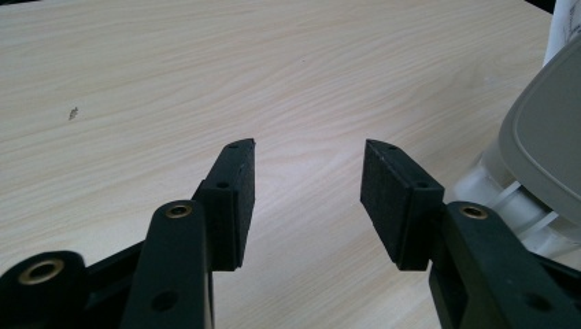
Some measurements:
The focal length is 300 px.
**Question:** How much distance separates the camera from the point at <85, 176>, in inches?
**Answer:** 8.9 in

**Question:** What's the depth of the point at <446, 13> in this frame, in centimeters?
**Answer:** 45.5 cm

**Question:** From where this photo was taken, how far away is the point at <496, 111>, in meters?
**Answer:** 0.325 m

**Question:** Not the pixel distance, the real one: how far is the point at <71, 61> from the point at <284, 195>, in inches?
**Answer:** 10.3 in

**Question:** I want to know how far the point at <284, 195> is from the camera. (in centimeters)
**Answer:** 23.5 cm

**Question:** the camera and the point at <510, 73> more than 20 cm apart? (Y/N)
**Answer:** Y

